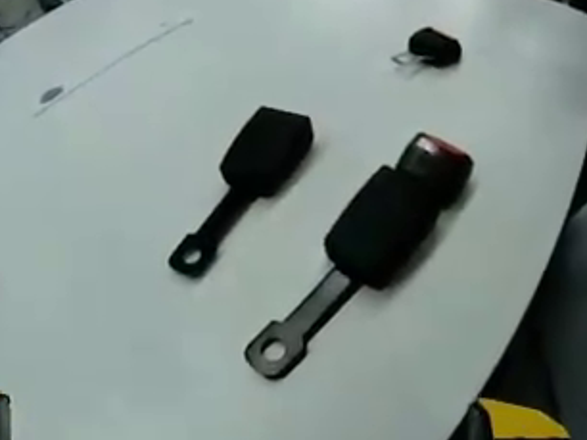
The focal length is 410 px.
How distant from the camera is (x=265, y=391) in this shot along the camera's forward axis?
0.225 metres

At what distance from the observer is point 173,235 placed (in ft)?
1.000

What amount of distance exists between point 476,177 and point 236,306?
0.698 ft

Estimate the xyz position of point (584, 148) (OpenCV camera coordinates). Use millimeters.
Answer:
(284, -64, 316)

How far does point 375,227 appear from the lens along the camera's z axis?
0.831 ft

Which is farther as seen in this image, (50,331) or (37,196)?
(37,196)

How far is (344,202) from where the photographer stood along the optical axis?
30.6 centimetres

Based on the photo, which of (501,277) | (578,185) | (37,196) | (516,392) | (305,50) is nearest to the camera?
(516,392)

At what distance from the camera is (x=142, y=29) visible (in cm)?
58.7

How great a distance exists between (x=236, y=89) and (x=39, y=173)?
0.239 meters

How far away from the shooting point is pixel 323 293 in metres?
0.257

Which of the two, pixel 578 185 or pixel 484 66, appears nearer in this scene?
pixel 578 185

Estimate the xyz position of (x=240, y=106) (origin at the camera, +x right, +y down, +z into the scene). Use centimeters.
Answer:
(-5.2, -11.5, 40.1)

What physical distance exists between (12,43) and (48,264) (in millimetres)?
775

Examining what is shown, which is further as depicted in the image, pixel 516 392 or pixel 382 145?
pixel 382 145

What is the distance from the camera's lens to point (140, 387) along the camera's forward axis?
0.756 ft

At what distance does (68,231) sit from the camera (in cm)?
32.0

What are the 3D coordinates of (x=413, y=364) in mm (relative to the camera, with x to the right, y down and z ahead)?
(73, 85, 225)

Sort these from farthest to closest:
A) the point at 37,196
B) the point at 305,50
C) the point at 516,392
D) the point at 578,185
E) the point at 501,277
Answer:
1. the point at 305,50
2. the point at 37,196
3. the point at 578,185
4. the point at 501,277
5. the point at 516,392

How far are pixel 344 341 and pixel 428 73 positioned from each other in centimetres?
30.5

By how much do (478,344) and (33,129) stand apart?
0.535m

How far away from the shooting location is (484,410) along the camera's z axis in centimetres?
9.2

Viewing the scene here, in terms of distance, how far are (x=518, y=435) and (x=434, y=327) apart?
16.4cm
